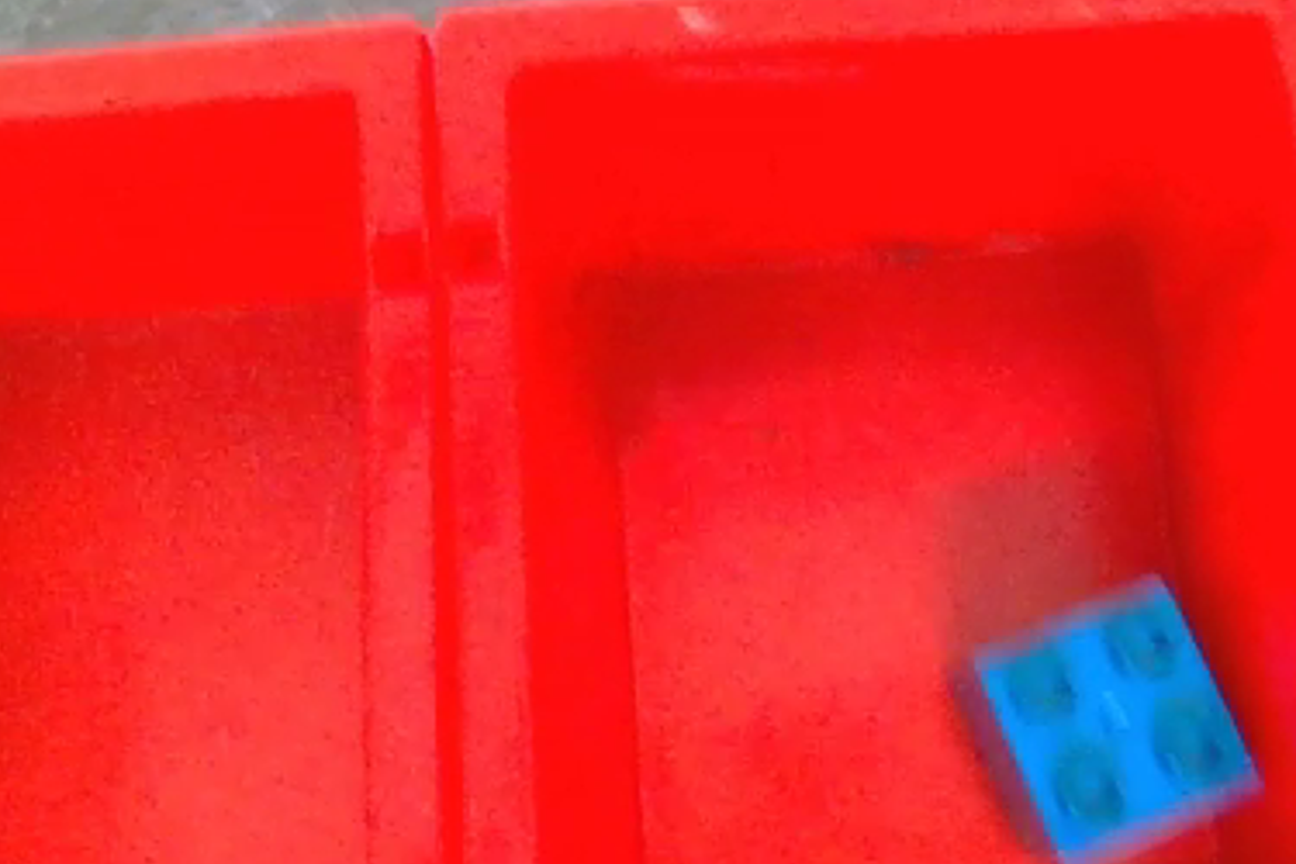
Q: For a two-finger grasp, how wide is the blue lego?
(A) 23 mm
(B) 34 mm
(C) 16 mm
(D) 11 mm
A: B
